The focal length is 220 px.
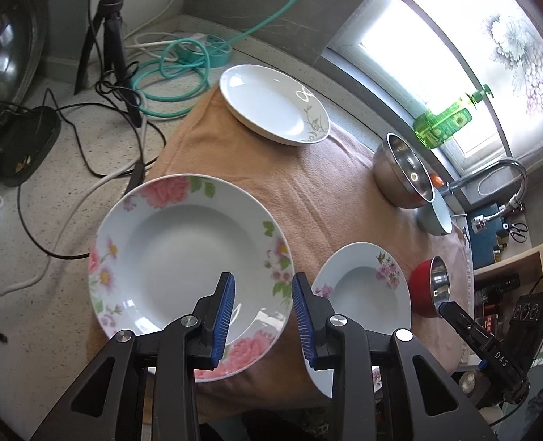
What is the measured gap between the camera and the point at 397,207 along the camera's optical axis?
14.87 inches

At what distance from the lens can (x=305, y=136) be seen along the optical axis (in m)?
0.32

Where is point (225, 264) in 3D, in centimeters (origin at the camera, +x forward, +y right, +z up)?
(20.8, -4.4, -4.3)

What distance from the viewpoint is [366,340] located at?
2.68 inches

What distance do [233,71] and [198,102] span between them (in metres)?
0.09

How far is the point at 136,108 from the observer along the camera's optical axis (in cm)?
22.5

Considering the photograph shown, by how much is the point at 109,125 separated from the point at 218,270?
0.819ft

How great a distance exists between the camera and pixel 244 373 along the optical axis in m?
0.18

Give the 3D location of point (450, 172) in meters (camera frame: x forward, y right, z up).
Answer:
(0.576, 0.626, 0.166)

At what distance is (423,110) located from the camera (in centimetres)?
52.6

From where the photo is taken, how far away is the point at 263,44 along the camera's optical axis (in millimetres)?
389

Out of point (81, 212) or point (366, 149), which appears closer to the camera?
point (81, 212)

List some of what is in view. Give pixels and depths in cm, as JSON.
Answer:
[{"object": "turquoise hose", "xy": [172, 98], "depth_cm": 27.8}, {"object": "big rose-pattern plate", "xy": [190, 266], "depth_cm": 19.3}, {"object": "plain white plate", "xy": [275, 103], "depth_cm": 32.3}]

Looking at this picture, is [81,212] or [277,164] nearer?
[81,212]

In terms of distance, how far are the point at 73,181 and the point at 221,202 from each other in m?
0.19

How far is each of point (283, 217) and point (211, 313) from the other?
0.18m

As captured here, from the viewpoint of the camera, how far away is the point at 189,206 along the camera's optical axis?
19.5cm

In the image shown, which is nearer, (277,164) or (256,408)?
(256,408)
